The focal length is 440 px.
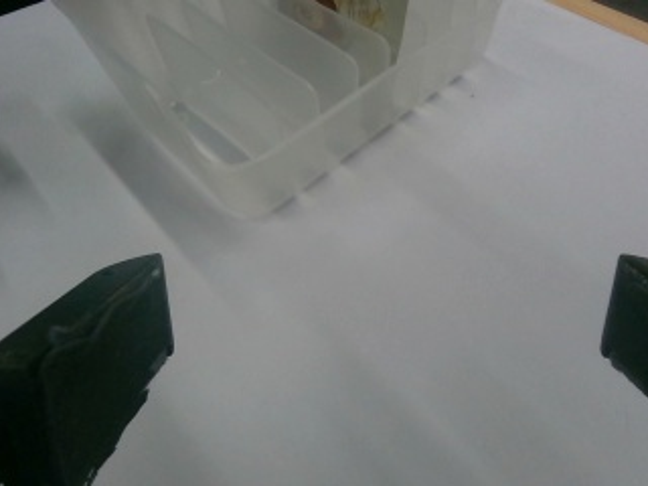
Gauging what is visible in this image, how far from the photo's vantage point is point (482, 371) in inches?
7.41

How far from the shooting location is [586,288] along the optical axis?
20.5 centimetres

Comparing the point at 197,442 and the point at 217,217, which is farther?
the point at 217,217

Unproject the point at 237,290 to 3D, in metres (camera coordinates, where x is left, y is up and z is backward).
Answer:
(0.043, -0.024, -0.224)

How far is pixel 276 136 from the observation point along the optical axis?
27.8 cm

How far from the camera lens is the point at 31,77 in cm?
34.3

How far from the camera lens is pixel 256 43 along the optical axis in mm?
320

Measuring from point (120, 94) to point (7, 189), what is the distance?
97mm

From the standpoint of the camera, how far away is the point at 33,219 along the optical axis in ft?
0.866

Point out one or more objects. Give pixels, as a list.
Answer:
- rack (274,92)

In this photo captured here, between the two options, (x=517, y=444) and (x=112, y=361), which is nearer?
(x=112, y=361)

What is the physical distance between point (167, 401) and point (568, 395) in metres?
0.173

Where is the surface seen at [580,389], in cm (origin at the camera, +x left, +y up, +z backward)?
(-10.9, -6.2, -18.0)

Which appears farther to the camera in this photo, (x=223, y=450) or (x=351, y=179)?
(x=351, y=179)

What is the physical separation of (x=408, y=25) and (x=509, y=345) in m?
0.167

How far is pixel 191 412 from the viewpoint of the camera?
0.639 feet

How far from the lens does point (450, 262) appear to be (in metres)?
0.221

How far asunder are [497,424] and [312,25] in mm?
233
